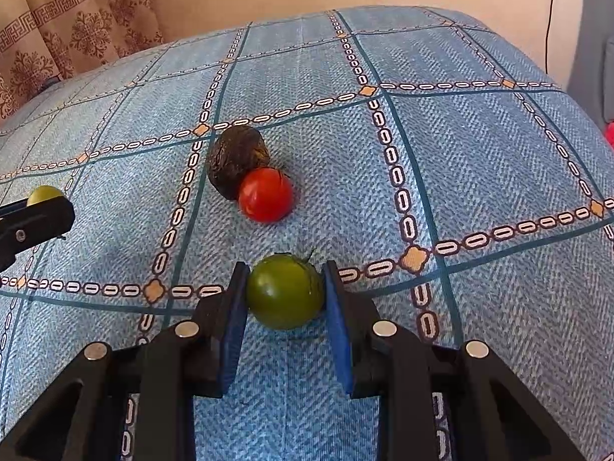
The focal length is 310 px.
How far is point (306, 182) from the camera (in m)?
0.17
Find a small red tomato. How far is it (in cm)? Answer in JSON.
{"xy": [264, 192], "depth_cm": 14.8}
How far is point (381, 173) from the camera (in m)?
0.16
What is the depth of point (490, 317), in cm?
9.6
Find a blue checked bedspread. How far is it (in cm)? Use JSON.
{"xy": [462, 194], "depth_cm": 14.0}
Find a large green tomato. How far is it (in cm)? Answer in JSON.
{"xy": [284, 287], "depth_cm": 10.5}
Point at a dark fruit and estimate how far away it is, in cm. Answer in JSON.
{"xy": [239, 151], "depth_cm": 15.5}
